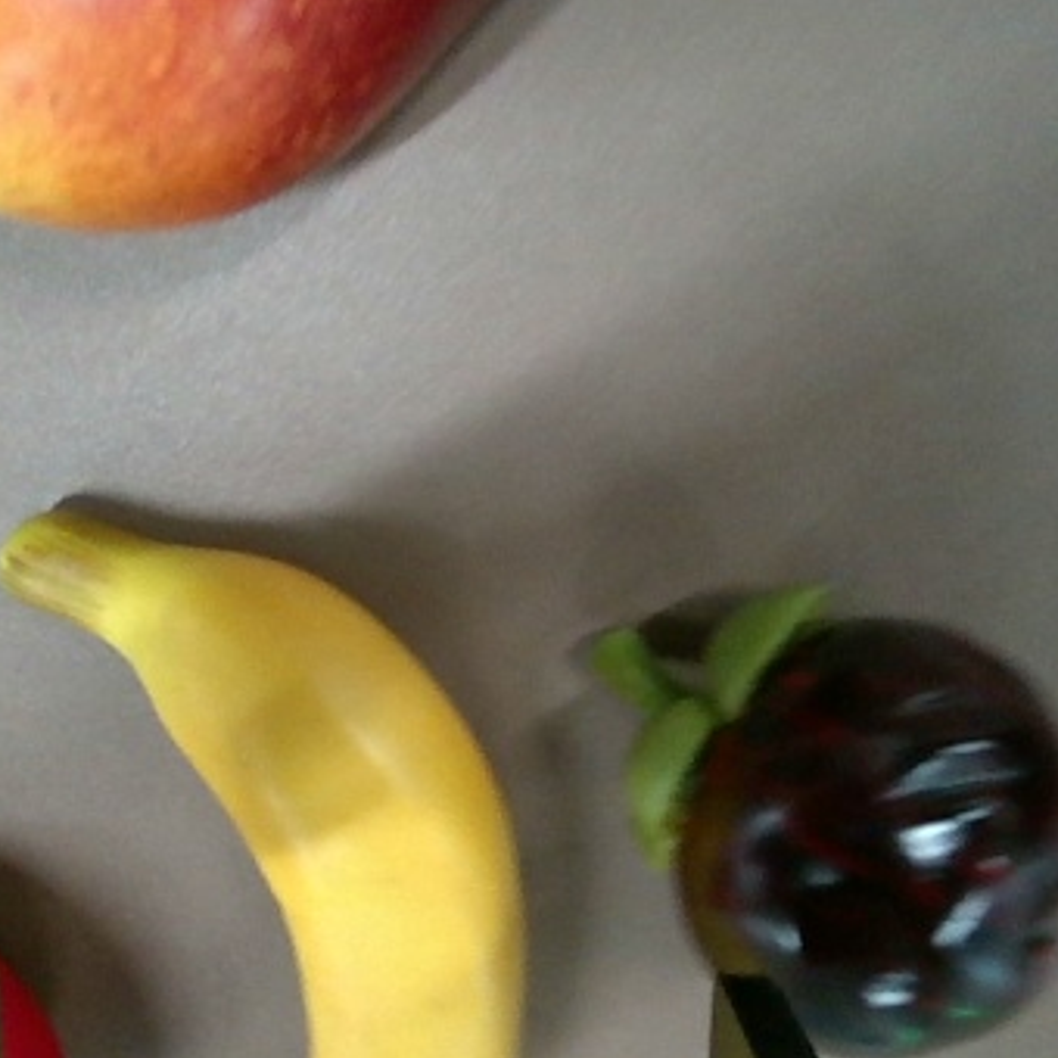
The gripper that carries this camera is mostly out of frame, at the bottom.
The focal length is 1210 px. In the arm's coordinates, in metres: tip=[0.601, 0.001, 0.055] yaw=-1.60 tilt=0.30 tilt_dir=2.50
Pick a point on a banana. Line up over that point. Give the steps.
Banana: at (328, 742)
Going straight down, the gripper lands at: (386, 945)
Gap right in the picture ≈ -0.008 m
Gap up in the picture ≈ 0.033 m
Picture right, in the arm's axes = (cos(yaw), sin(yaw)) = (cos(-1.60), sin(-1.60)) = (-0.029, -1.000)
Picture up, in the arm's axes = (-sin(yaw), cos(yaw)) = (1.000, -0.029)
Move = gap right × picture right + gap up × picture up = -0.008 × (-0.029, -1.000) + 0.033 × (1.000, -0.029) = (0.033, 0.007) m
New position = tip + move = (0.601, 0.001) + (0.033, 0.007) = (0.634, 0.008) m
Length of the move = √(0.033² + 0.007²) = 0.034 m
Already lined up (within 0.02 m)? 0.034 ≥ 0.02, so no
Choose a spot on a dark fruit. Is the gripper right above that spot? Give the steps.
Dark fruit: at (879, 851)
Going straight down, the gripper lands at: (386, 945)
Gap right in the picture ≈ 0.067 m
Gap up in the picture ≈ 0.031 m
Picture right, in the arm's axes = (cos(yaw), sin(yaw)) = (cos(-1.60), sin(-1.60)) = (-0.029, -1.000)
Picture up, in the arm's axes = (-sin(yaw), cos(yaw)) = (1.000, -0.029)
Move = gap right × picture right + gap up × picture up = 0.067 × (-0.029, -1.000) + 0.031 × (1.000, -0.029) = (0.029, -0.068) m
New position = tip + move = (0.601, 0.001) + (0.029, -0.068) = (0.630, -0.067) m
Length of the move = √(0.029² + (-0.068)²) = 0.074 m
Lined up (within 0.02 m)? 0.074 ≥ 0.02, so no
